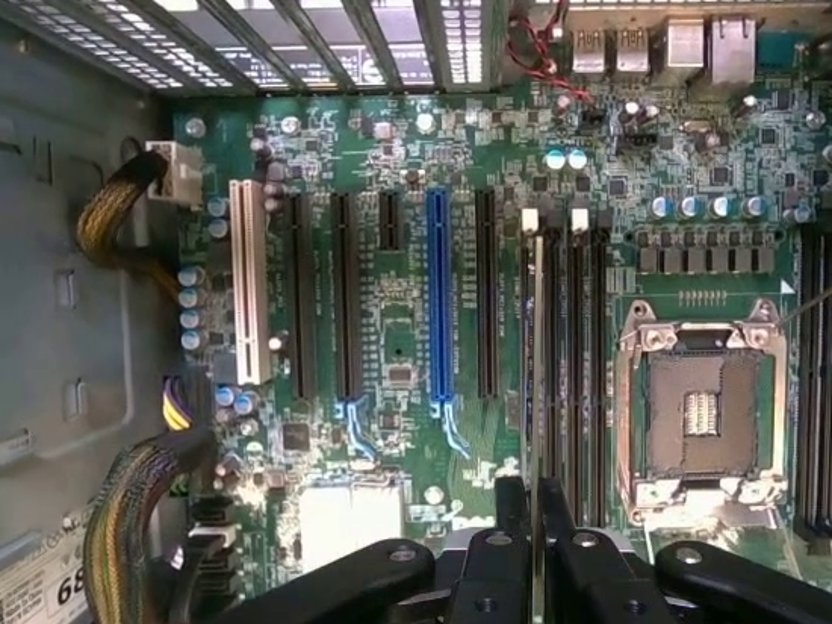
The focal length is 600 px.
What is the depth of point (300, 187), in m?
0.260
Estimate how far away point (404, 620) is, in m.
0.095
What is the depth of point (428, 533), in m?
0.271
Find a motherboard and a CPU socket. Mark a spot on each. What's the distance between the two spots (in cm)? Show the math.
Motherboard: pixel (380, 143), depth ≈ 25.9 cm
CPU socket: pixel (704, 408), depth ≈ 26.6 cm
Difference across the image ≈ 18.5 cm
Depth difference = 26.6 - 25.9 = 0.7 cm
Distance = √(difference across the image² + depth difference²) = √(18.5² + 0.7²) = 18.5 cm
